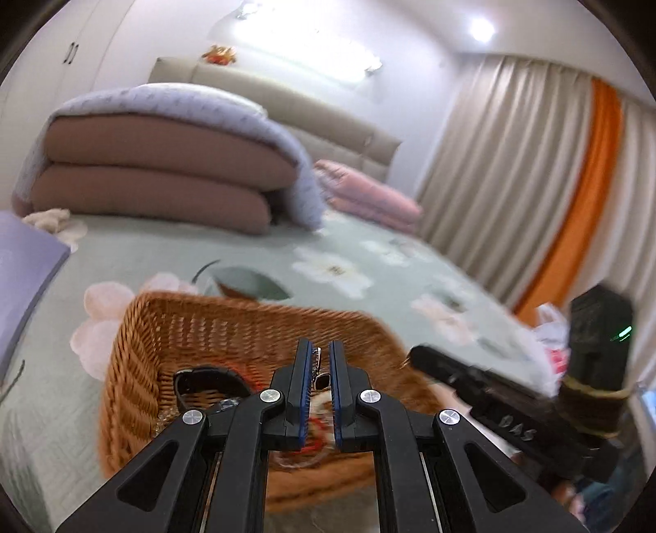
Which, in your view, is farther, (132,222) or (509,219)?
(509,219)

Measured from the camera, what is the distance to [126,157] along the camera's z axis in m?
0.346

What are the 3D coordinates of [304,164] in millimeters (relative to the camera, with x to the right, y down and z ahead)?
(-48, -287, 579)

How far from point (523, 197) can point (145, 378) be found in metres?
1.990

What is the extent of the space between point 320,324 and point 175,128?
47.4 centimetres

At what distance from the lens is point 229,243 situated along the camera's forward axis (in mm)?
494

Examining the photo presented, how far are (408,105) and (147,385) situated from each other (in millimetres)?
2421

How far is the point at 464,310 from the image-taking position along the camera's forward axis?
704 millimetres

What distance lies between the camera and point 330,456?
185 millimetres

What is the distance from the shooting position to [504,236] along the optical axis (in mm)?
1400

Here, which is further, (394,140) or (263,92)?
(394,140)

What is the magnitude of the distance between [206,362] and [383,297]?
41.0 cm

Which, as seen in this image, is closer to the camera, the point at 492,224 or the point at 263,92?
the point at 263,92

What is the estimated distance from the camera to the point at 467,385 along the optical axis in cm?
12.2

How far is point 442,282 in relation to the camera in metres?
0.878

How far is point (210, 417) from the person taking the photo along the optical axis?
70mm

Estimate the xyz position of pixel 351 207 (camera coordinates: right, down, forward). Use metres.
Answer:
(0.146, -0.374, 1.255)
